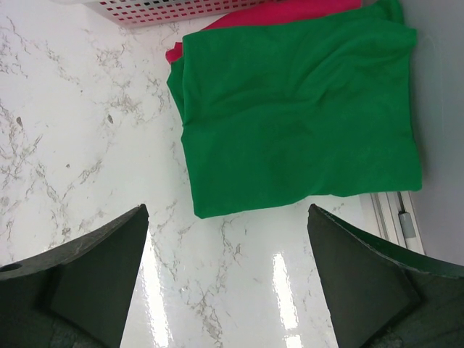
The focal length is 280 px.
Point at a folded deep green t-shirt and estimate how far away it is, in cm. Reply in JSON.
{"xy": [297, 116], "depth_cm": 28.5}
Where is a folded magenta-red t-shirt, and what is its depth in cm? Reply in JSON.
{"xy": [275, 16], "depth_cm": 30.2}
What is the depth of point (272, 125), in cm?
28.3
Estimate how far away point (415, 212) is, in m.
0.334
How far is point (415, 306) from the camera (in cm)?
6.4
